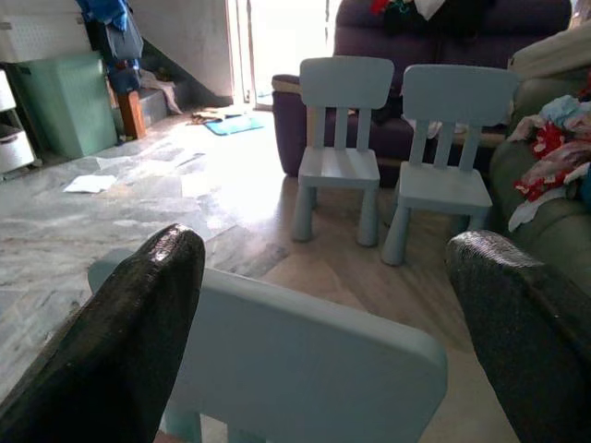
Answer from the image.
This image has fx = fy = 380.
Q: is the camera less than 0.042 m away from the spot at pixel [145, 314]
1) Yes
2) No
A: 2
Q: I need to know if the spot at pixel [414, 341] is closer than 0.47 m to the camera.
1) No
2) Yes
A: 2
Q: what is distance of the spot at pixel [524, 262] to the camera
1) 0.077 m
2) 0.037 m
A: 1
